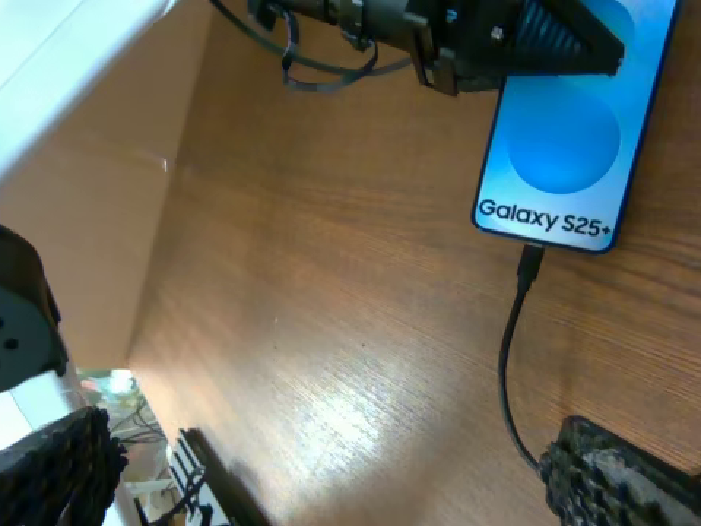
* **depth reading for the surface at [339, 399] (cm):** 41.1
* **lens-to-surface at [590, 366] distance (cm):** 26.3
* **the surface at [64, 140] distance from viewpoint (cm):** 72.9
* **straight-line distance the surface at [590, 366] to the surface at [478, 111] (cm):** 19.5
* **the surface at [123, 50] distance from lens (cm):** 23.2
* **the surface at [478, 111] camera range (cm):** 35.3
